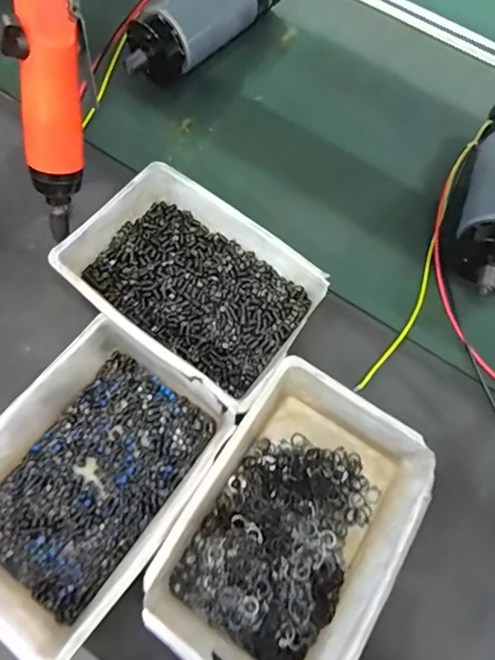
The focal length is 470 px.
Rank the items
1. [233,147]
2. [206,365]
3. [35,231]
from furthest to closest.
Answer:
[233,147] → [35,231] → [206,365]

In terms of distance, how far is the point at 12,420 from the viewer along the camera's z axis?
0.346 meters

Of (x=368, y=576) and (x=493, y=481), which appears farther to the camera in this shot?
(x=493, y=481)

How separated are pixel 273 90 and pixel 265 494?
46.5cm

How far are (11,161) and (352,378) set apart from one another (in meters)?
0.410

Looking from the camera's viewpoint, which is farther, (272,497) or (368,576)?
(272,497)

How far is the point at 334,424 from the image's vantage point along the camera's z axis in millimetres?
399

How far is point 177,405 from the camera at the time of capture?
0.394m

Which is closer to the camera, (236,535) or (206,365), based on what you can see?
(236,535)

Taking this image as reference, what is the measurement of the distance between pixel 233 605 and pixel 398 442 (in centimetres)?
17.1

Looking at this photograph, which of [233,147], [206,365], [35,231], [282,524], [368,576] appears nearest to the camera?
[368,576]

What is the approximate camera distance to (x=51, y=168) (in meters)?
0.371

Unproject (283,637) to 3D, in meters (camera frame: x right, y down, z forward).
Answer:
(0.026, 0.219, 0.335)

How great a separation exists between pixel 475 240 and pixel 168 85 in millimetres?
380

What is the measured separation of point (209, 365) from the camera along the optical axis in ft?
1.311

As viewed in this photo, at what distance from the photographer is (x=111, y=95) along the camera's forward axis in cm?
52.7

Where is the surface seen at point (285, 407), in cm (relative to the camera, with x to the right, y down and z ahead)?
(3.2, 6.6, 40.2)

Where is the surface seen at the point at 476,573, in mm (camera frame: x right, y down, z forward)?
(178, 189, 365)

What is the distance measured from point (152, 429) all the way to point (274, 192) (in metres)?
0.293

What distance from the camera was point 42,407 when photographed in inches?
14.37

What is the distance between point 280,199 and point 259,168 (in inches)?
1.69

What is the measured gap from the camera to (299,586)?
0.348 m

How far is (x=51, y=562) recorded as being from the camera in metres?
0.347
